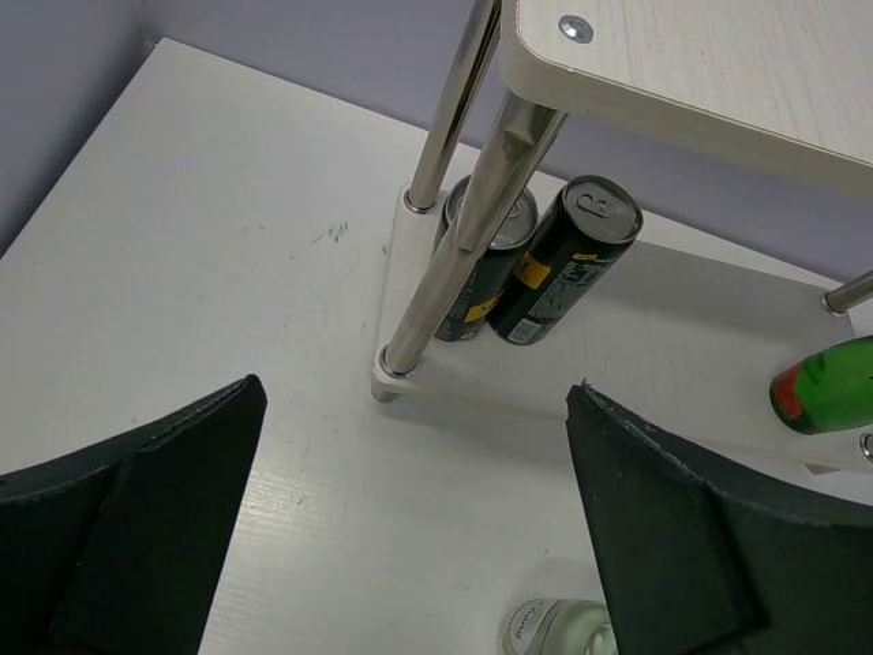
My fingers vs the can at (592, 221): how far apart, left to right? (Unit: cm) right: 10.1 centimetres
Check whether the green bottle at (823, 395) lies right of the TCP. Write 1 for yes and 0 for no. 1
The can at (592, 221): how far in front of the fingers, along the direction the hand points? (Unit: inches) about 7.1 inches
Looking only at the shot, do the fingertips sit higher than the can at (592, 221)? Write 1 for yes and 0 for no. 0
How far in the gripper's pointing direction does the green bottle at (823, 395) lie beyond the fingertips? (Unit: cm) about 16.5 centimetres
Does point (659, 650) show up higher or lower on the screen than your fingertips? lower
